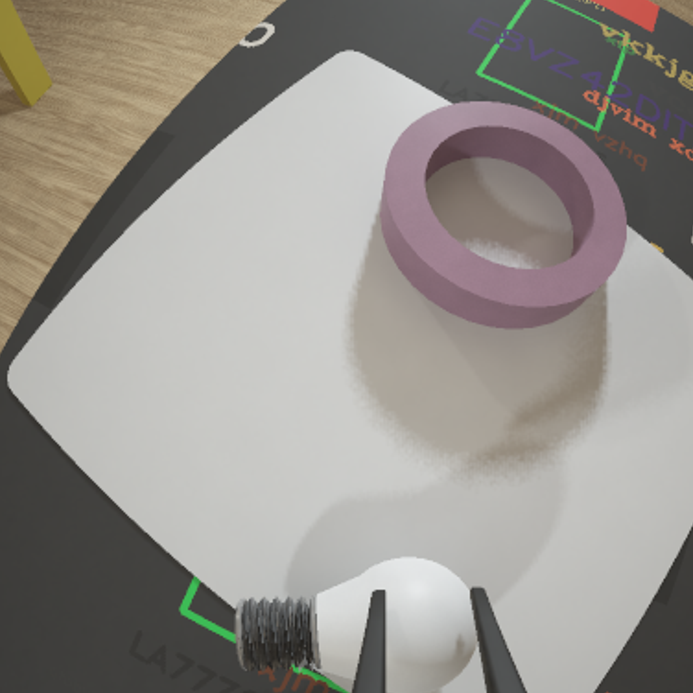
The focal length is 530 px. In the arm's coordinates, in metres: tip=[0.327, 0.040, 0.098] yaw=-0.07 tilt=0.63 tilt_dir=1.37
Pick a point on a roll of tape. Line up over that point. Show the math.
Roll of tape: at (476, 277)
Going straight down, the gripper lands at: (425, 591)
Gap right in the image ≈ 0.024 m
Gap up in the image ≈ 0.111 m
Image right, in the arm's axes = (cos(yaw), sin(yaw)) = (cos(-0.07), sin(-0.07)) = (0.998, -0.070)
Image up, in the arm's axes = (-sin(yaw), cos(yaw)) = (0.070, 0.998)
Move = gap right × image right + gap up × image up = 0.024 × (0.998, -0.070) + 0.111 × (0.070, 0.998) = (0.032, 0.109) m
Target = tip + move = (0.327, 0.040) + (0.032, 0.109) = (0.359, 0.149) m
Distance to move = √(0.032² + 0.109²) = 0.114 m
Lined up to begin with (within 0.02 m)? 0.114 ≥ 0.02, so no
